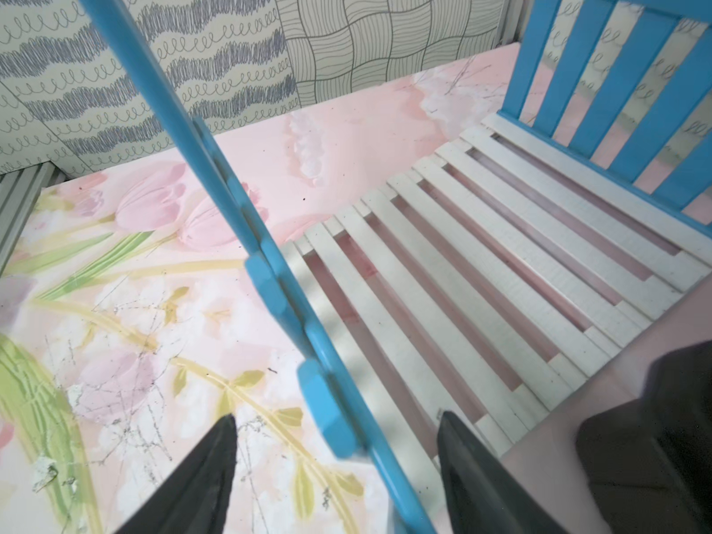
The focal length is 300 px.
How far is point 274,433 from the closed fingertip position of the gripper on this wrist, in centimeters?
13.8

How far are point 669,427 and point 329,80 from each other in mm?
489

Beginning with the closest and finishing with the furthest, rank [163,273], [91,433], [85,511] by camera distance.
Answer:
[85,511], [91,433], [163,273]

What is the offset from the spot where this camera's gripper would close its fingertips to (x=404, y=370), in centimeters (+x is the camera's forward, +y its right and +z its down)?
(10.9, 3.8, 1.6)

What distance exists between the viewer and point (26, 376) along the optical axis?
252 millimetres

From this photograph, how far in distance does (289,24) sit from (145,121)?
248mm

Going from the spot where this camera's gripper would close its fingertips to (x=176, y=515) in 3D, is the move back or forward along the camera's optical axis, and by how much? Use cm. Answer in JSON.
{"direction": "back", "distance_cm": 3.6}

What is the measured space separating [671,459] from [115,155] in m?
0.635

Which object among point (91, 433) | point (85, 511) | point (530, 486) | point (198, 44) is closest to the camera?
point (530, 486)

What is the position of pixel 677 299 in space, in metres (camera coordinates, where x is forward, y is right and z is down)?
(0.218, 0.214, 0.020)

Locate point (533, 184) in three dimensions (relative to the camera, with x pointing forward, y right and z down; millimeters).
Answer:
(275, 155, -68)

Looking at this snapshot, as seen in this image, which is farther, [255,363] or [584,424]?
[255,363]

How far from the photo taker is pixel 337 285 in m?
0.257

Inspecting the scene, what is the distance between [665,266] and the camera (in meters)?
0.227

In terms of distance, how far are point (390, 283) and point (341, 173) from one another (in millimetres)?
154

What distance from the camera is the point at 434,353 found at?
22.0 centimetres

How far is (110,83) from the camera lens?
366mm

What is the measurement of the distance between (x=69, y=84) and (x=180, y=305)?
0.337m

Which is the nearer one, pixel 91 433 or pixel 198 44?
pixel 91 433

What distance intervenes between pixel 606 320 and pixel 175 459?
1.029ft

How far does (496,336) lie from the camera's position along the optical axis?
0.219 m

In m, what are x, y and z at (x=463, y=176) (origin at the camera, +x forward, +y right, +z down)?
(0.296, 0.102, -0.081)

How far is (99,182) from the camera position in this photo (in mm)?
383

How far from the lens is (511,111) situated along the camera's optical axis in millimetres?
316

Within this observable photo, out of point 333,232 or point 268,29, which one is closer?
point 333,232

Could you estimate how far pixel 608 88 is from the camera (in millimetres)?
248

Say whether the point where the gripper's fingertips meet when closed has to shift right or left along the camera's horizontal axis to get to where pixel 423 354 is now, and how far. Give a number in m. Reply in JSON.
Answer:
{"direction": "right", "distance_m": 0.055}
